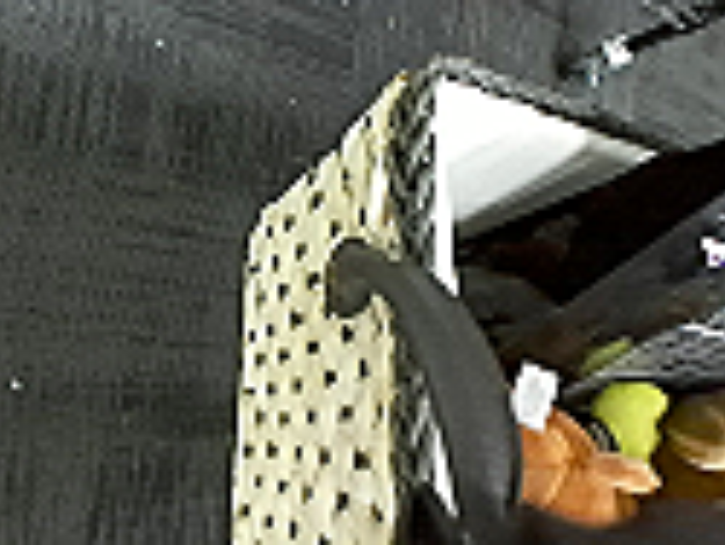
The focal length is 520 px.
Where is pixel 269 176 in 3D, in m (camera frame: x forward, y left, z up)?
(0.644, 0.115, 0.118)

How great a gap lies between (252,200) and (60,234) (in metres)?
0.210

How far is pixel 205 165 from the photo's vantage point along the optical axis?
60.1 centimetres

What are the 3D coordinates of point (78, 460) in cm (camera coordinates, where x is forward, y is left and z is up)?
(51.6, 28.9, -19.2)

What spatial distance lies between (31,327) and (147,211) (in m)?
0.163

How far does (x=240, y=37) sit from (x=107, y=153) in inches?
8.61

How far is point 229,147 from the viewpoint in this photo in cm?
61.7

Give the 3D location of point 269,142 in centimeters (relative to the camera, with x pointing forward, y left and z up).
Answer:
(64.5, 11.5, 16.1)

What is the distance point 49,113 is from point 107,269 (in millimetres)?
166

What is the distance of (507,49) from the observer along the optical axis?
0.893m

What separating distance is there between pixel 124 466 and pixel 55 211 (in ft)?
0.899

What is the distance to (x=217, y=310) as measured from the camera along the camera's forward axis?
0.599m

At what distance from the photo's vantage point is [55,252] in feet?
1.689

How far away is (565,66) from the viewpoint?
98.0 centimetres

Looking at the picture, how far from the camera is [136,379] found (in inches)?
21.59

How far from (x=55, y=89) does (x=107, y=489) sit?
41.4 cm

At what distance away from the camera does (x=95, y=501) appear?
0.522 metres

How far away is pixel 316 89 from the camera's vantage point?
27.00 inches
